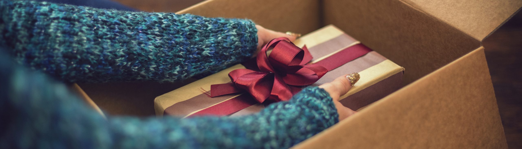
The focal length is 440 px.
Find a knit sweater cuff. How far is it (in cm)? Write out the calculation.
Position in the image: (320, 104)
Edges: (304, 88), (336, 123)
Span in pixels = sqrt((336 - 304)**2 + (123 - 88)**2) = 47 px
Physical span ~ 8.5 cm
Depth = focal length * physical span / span in pixels = 440 * 8.5 / 47 = 79.6 cm
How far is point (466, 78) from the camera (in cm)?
81.4
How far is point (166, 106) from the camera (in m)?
0.936
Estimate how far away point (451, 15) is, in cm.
94.0
